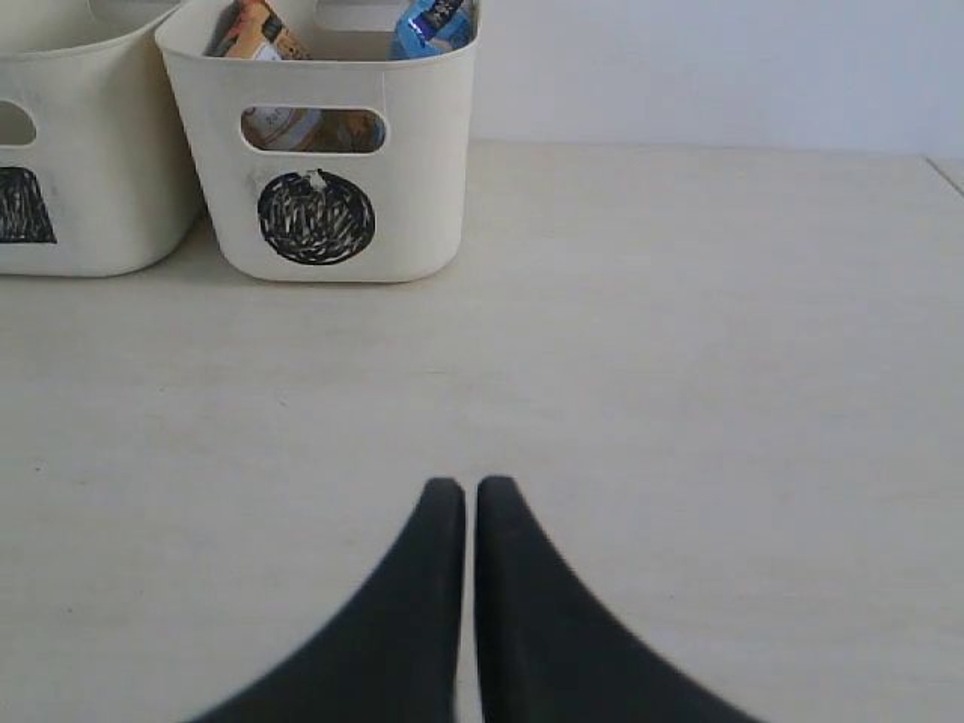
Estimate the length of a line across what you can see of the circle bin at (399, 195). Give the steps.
Actual span ≈ 15.6 cm
Edge pixels: (190, 141), (467, 141)
Apparent span = 467 - 190 = 277 px
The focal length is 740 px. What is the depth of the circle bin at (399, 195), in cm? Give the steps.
Distance from the camera = focal length × actual span / apparent span = 740 × 15.6 / 277 = 41.7 cm
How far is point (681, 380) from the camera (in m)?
0.403
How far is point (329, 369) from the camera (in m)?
0.405
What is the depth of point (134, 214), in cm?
45.7
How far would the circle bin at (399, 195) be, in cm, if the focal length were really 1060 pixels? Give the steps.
Distance from the camera = focal length × actual span / apparent span = 1060 × 15.6 / 277 = 59.7 cm
